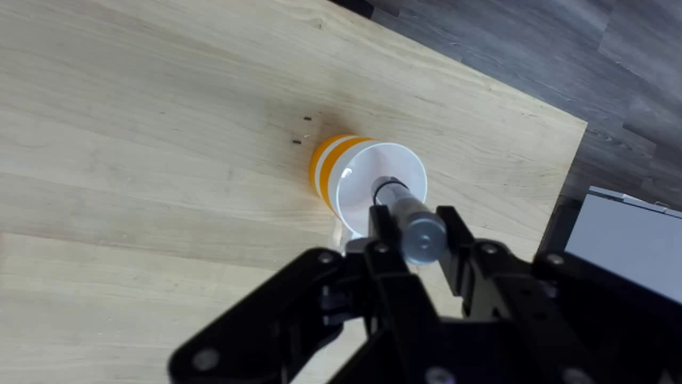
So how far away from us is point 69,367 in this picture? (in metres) 0.311 m
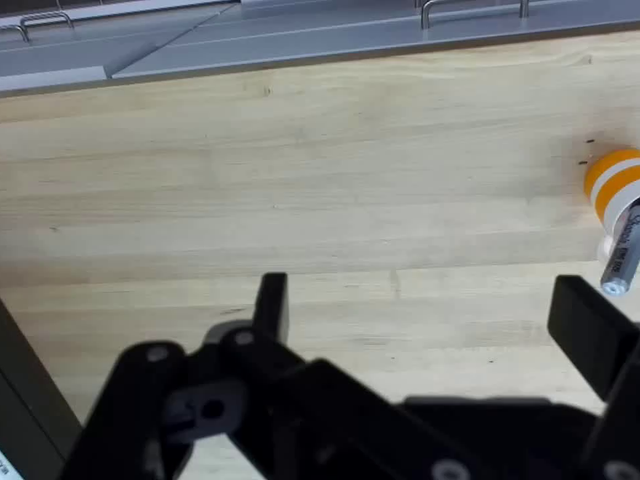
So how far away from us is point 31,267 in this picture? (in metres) 0.614 m
